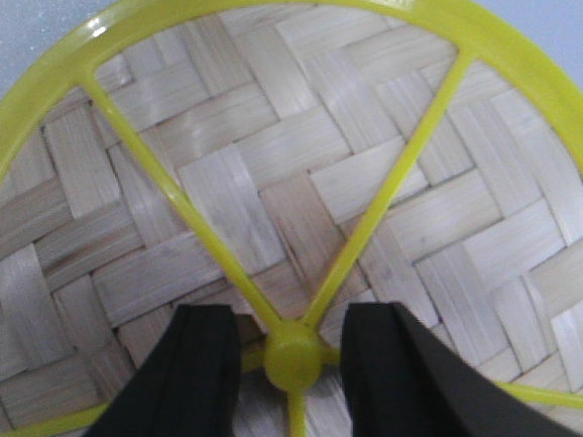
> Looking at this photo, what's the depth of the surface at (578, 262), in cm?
Approx. 14.9 centimetres.
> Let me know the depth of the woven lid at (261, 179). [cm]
Approx. 13.6 centimetres.
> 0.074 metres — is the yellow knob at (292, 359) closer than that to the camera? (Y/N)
N.
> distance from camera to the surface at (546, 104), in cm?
Approx. 15.1 centimetres.
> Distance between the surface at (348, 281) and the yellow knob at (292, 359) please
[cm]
Approx. 2.7 centimetres.
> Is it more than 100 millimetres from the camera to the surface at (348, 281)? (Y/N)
Y.
